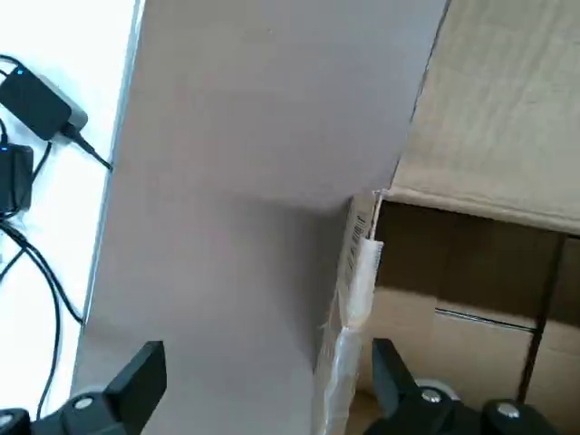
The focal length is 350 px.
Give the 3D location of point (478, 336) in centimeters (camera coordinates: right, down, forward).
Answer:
(21.2, 13.4, 39.5)

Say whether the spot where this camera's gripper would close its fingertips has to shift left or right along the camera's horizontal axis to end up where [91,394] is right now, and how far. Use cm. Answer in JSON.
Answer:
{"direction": "left", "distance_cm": 4.9}

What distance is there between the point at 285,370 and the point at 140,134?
1.109ft

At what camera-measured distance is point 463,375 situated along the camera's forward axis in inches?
15.72

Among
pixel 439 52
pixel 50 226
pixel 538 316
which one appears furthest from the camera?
pixel 50 226

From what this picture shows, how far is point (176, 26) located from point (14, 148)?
0.253m

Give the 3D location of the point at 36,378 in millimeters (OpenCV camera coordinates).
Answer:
(-338, 212, 463)

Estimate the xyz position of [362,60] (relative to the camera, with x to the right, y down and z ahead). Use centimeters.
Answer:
(8.0, -17.9, 39.4)

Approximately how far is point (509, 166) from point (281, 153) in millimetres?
264

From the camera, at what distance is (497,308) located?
0.390 metres

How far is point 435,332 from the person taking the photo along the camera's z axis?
15.77 inches

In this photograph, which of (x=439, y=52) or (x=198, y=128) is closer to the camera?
(x=439, y=52)

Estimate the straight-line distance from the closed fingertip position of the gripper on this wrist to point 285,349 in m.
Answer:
0.287

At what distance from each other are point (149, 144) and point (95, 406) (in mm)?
381

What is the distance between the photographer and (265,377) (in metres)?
0.428

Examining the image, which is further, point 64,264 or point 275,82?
point 64,264

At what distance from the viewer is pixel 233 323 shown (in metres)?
0.429

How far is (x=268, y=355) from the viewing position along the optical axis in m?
0.426

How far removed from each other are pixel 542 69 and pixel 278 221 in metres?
0.297

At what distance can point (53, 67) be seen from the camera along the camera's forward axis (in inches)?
17.16

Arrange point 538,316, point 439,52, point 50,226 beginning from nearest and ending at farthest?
point 439,52 < point 538,316 < point 50,226

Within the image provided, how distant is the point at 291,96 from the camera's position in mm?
405

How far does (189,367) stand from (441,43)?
43.3 centimetres

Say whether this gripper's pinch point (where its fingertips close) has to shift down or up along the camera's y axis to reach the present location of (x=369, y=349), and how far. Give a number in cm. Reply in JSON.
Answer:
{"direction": "down", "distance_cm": 9.8}

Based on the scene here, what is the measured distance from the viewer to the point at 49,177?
0.446 meters

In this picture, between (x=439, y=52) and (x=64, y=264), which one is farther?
(x=64, y=264)

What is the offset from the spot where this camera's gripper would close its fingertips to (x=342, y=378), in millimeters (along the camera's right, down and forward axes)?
(40, 45, 62)
